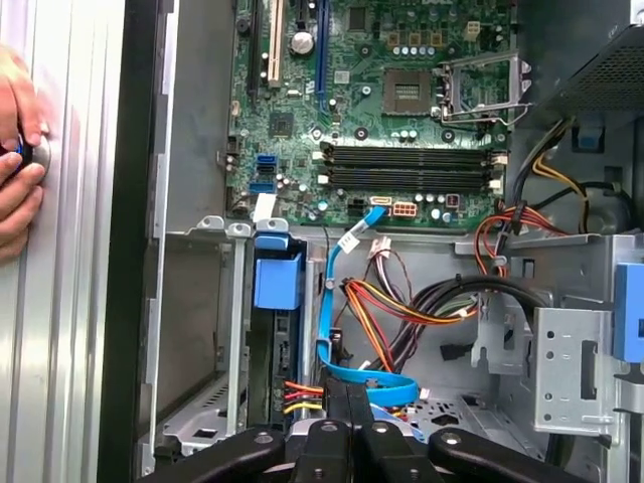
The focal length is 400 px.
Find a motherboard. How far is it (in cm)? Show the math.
Location: (343, 130)
Edges: (230, 107), (503, 115)
Size in the image = sqrt((503 - 230)^2 + (115 - 107)^2) = 273 px
True size: about 23.4 cm
Depth = focal length * true size / size in the image = 400 * 23.4 / 273 = 34.3 cm
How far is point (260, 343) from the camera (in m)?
0.21
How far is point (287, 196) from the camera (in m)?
0.35
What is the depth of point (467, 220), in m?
0.34
